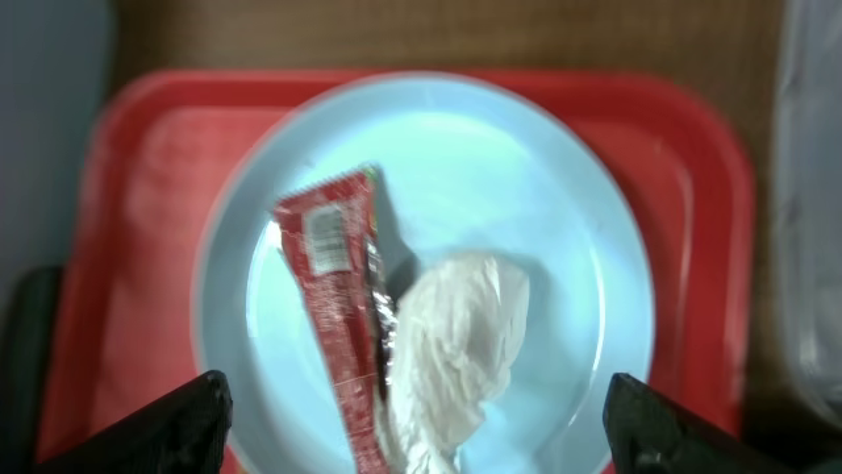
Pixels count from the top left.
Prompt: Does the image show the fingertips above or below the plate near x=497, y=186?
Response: below

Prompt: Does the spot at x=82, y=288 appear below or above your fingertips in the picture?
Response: above

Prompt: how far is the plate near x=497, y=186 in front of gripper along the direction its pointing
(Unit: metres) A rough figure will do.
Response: 0.10

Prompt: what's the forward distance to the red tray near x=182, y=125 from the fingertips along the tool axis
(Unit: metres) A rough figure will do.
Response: 0.16

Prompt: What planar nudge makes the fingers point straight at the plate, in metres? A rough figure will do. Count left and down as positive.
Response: [-0.03, -0.02]

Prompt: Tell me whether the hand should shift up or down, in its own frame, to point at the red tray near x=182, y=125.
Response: up

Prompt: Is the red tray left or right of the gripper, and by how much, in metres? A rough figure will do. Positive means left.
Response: 0.13

